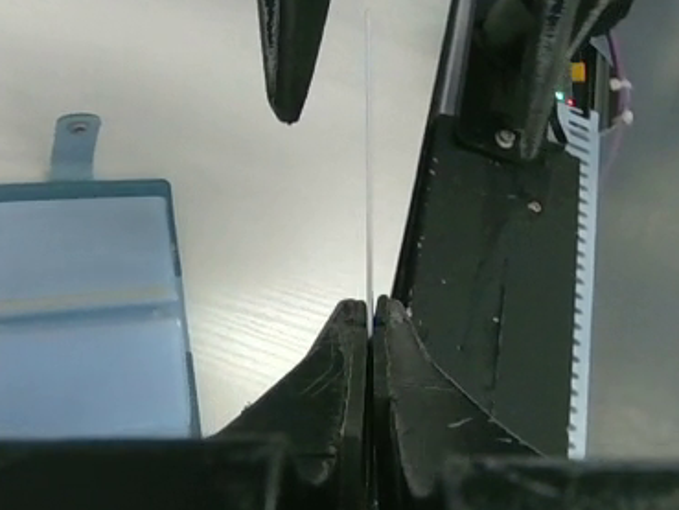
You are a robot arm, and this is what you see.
The spot at pixel x=563, y=139 has a depth from the camera of 51.4 cm.
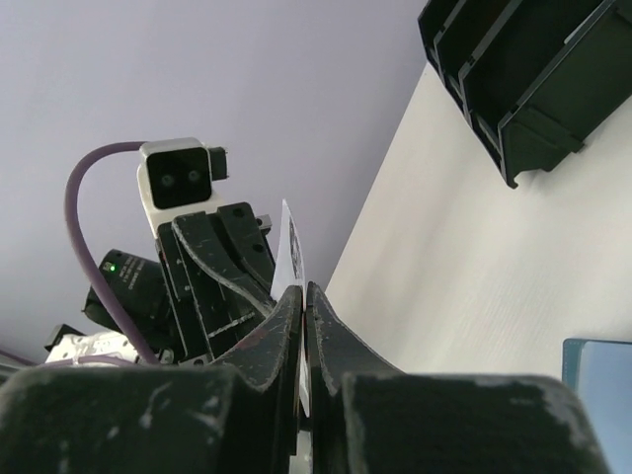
The spot at pixel x=507, y=276 has a depth from the camera of 35.2 cm.
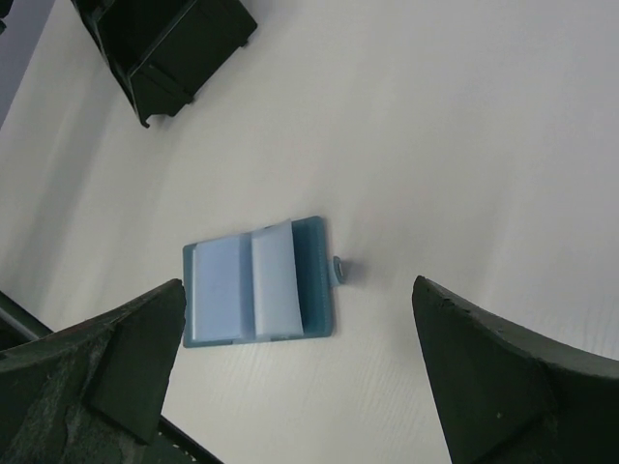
The spot at pixel x=157, y=158 has a depth from the camera of 44.7 cm.
